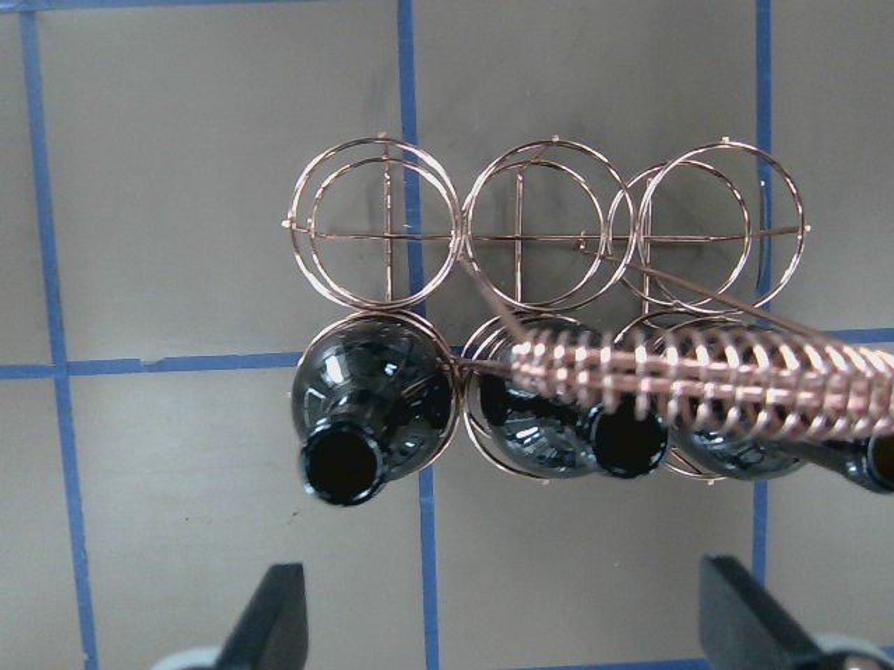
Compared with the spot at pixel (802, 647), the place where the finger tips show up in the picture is higher.
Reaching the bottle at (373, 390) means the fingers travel 4 cm left, 3 cm up and 8 cm forward.
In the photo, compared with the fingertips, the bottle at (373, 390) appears higher.
